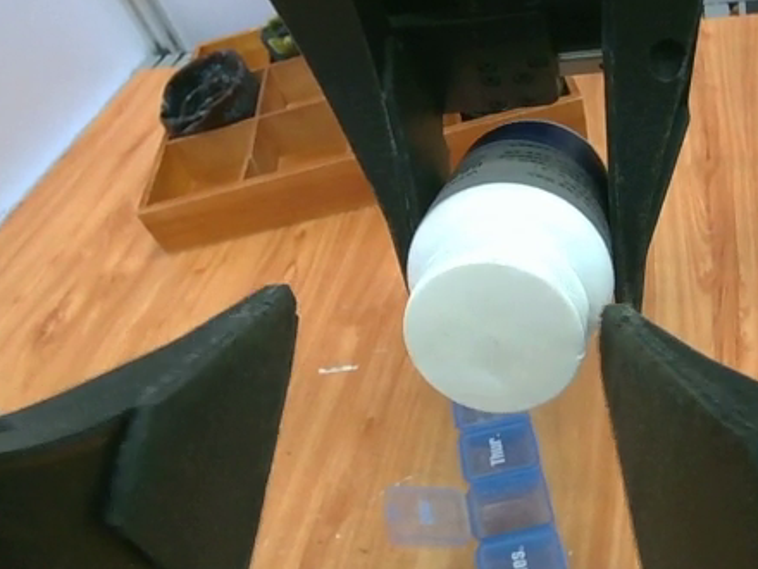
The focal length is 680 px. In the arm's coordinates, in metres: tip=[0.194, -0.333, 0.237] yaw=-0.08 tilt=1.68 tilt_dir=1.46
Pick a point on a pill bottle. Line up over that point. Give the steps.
Pill bottle: at (510, 250)
Where the gripper would land: (436, 310)
Gap right in the picture ~ 0.020 m
Gap up in the picture ~ 0.002 m
Picture right, in the arm's axes = (cos(yaw), sin(yaw)) = (cos(-0.08), sin(-0.08)) = (0.997, -0.080)
Picture up, in the arm's axes = (-sin(yaw), cos(yaw)) = (0.080, 0.997)
Move = gap right * picture right + gap up * picture up = 0.020 * (0.997, -0.080) + 0.002 * (0.080, 0.997) = (0.020, 0.000) m
Goal = tip + move = (0.194, -0.333) + (0.020, 0.000) = (0.214, -0.333) m
Distance to move = sqrt(0.020**2 + 0.000**2) = 0.02000 m
Already lined up (within 0.02 m)? 0.02000 >= 0.02, so no
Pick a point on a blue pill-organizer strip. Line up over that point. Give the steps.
Blue pill-organizer strip: at (519, 557)
Where the gripper would land: (436, 310)
Gap right in the picture ~ -0.019 m, ignoring height (the point only appears right of the landing spot because of the viewpoint)
Gap up in the picture ~ 0.022 m, ignoring height (the point only appears below the landing spot because of the viewpoint)
Picture right, in the arm's axes = (cos(yaw), sin(yaw)) = (cos(-0.08), sin(-0.08)) = (0.997, -0.080)
Picture up, in the arm's axes = (-sin(yaw), cos(yaw)) = (0.080, 0.997)
Move = gap right * picture right + gap up * picture up = -0.019 * (0.997, -0.080) + 0.022 * (0.080, 0.997) = (-0.017, 0.023) m
Goal = tip + move = (0.194, -0.333) + (-0.017, 0.023) = (0.177, -0.310) m
Distance to move = sqrt((-0.017)**2 + 0.023**2) = 0.029 m
Already lined up (within 0.02 m)? 0.029 >= 0.02, so no
